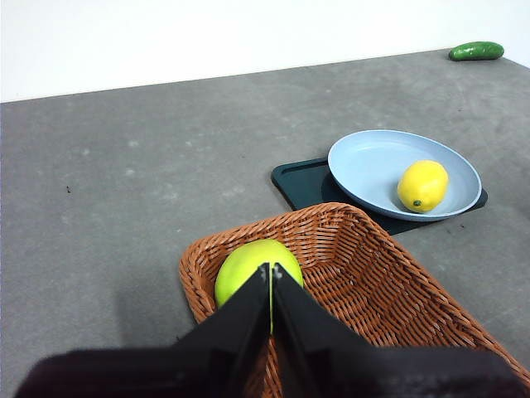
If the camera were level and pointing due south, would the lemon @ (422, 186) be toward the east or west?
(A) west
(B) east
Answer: A
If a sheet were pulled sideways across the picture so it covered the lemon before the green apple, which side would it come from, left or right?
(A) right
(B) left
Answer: A
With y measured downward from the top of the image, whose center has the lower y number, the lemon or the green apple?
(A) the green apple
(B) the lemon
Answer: B
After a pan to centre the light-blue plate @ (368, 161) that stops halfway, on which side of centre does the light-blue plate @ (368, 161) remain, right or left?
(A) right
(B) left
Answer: A
